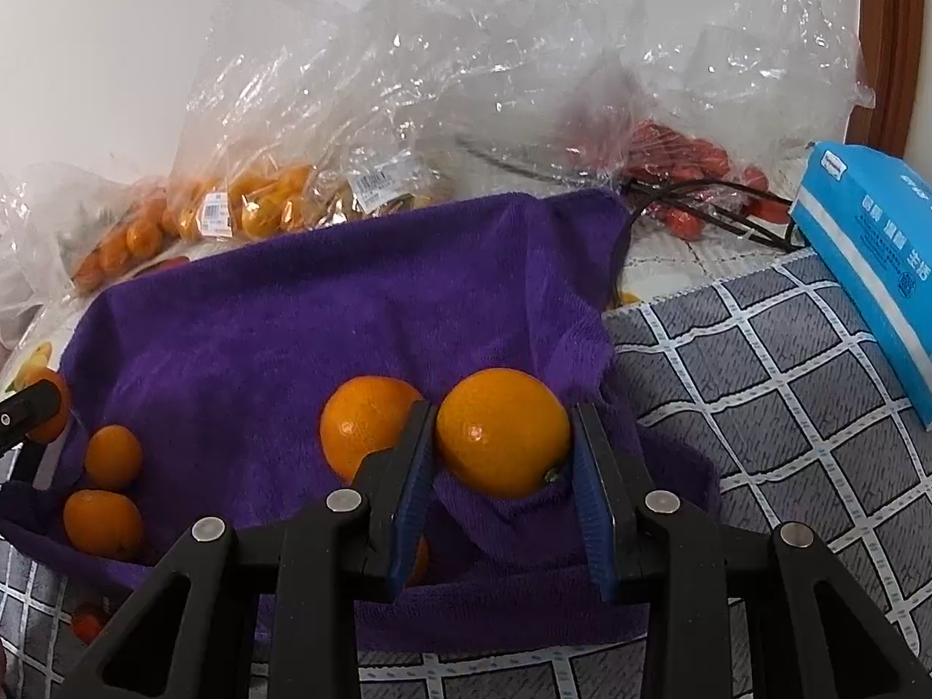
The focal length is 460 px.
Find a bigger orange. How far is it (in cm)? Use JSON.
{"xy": [500, 424], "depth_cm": 10.3}
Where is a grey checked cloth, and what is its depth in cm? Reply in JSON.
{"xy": [763, 368], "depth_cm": 17.9}
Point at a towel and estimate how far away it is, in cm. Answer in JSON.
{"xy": [220, 358], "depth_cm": 22.7}
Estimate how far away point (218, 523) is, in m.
0.06
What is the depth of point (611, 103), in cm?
23.8
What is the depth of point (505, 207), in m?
0.25
